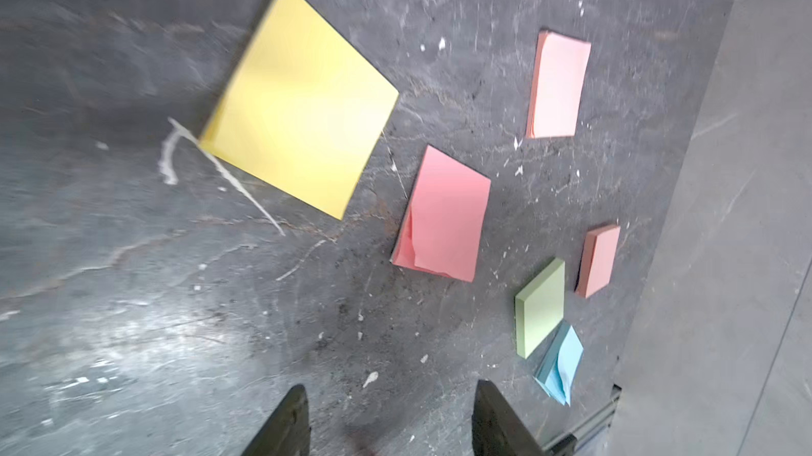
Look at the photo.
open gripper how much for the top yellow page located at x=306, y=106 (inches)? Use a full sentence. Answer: The width across the top yellow page located at x=306, y=106 works out to 3 in.
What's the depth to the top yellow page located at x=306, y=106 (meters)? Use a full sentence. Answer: Relative to the camera, the top yellow page located at x=306, y=106 sits at a depth of 0.17 m.
